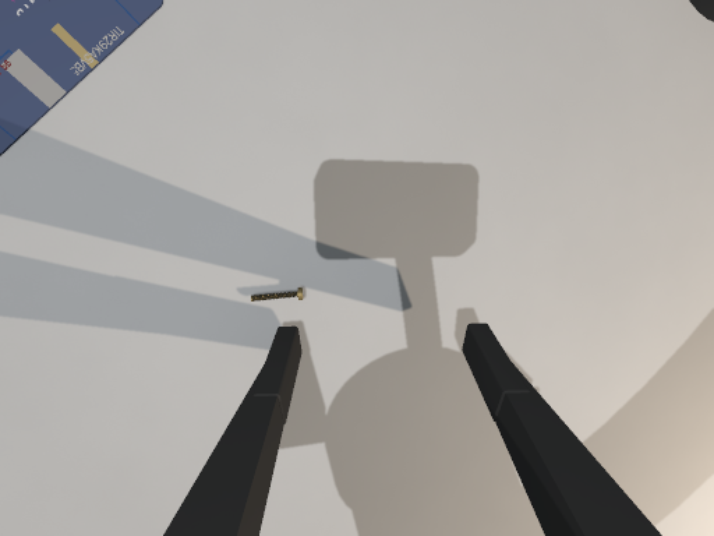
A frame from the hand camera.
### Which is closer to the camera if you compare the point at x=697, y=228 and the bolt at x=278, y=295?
The bolt at x=278, y=295

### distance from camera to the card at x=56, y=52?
9.8 cm

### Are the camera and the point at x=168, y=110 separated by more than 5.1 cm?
Yes

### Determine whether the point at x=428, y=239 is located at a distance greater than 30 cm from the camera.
No

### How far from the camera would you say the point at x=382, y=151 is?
12.7 cm

